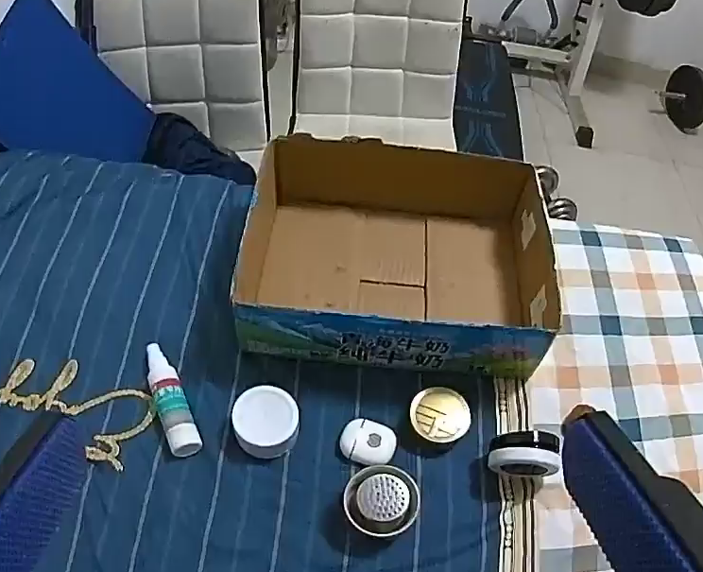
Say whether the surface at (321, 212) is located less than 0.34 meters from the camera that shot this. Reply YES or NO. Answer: NO.
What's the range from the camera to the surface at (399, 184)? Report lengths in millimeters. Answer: Approx. 734 millimeters.
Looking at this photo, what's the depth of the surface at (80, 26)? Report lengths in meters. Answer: Approx. 1.026 meters.
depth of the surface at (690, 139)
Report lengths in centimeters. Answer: Approx. 214.6 centimeters.
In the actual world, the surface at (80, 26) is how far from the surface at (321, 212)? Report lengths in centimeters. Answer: Approx. 73.7 centimeters.
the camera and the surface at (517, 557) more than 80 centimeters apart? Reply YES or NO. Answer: NO.
